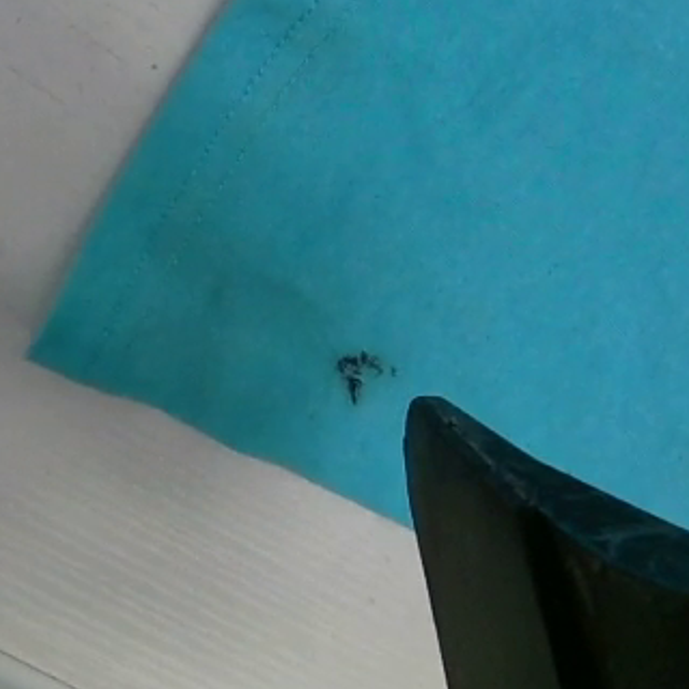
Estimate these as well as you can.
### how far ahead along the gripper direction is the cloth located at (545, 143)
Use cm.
5.3 centimetres.

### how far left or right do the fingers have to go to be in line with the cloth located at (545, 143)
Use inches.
Right: 2.8 inches.

